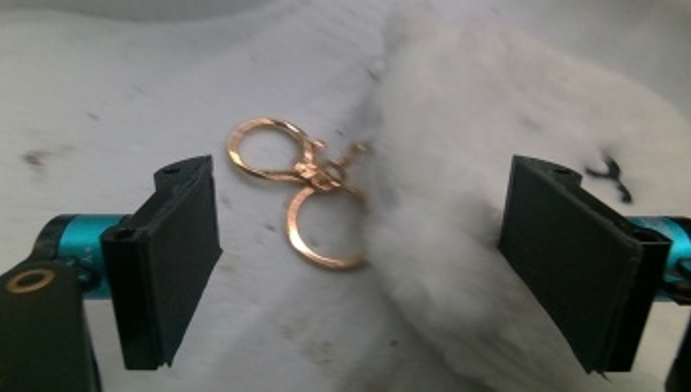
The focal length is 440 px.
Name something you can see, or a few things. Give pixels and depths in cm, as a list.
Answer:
- fluffy white plush face toy [498,171]: 13.6 cm

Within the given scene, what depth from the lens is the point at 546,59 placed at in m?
0.183

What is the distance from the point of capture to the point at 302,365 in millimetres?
115

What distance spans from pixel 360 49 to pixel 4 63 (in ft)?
0.452

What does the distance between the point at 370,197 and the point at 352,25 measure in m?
0.099

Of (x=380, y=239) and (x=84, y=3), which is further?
(x=84, y=3)

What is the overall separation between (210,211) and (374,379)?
0.063 meters

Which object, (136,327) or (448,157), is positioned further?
(448,157)

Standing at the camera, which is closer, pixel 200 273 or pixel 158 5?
pixel 200 273

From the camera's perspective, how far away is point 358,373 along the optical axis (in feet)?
0.384

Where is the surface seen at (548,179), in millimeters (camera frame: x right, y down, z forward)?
(41, -4, 90)

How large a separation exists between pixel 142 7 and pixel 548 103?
16.6 cm

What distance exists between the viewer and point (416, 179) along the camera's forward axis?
0.141 meters

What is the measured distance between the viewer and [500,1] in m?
0.249

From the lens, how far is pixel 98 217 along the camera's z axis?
7.3 centimetres

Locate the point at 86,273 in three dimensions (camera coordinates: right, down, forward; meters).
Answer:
(-0.042, 0.012, 0.068)

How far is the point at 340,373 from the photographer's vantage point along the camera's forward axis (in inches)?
4.56

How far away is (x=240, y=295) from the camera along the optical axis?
0.395 feet
